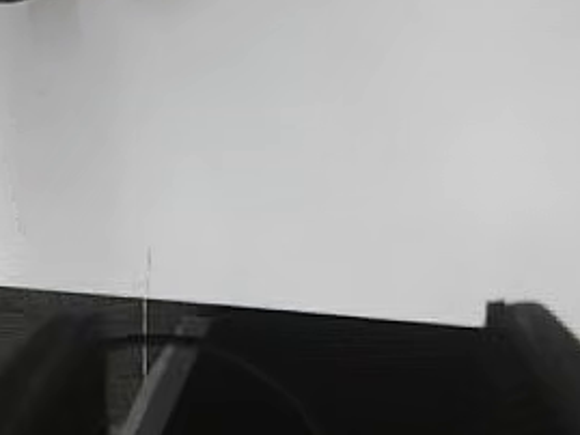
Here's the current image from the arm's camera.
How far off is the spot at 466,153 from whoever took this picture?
About 34.8 cm from the camera.
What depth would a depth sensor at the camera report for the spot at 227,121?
Roughly 37.4 cm from the viewpoint.
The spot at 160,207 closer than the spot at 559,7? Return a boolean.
false
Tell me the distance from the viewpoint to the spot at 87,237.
About 40.4 cm.
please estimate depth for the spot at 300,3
It's roughly 35.5 cm from the lens.
